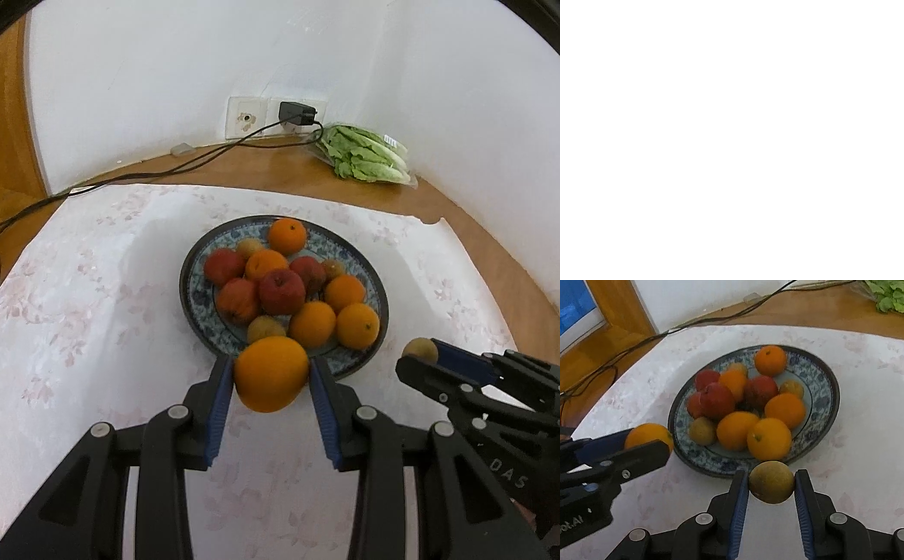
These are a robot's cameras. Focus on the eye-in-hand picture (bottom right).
How far is point (x=597, y=464) from where the picture was taken?
Options: 10.7 centimetres | 6.0 centimetres | 19.1 centimetres | 34.1 centimetres
Answer: 10.7 centimetres
Using depth, how far is the small yellow-brown fruit at (x=771, y=482) from point (x=646, y=342)?
Options: 95.0 centimetres | 49.0 centimetres
Answer: 49.0 centimetres
Measure the straight-line distance from point (x=818, y=405) to point (x=597, y=464).
Options: 12.9 centimetres | 9.1 centimetres | 6.4 centimetres | 18.3 centimetres
Answer: 18.3 centimetres
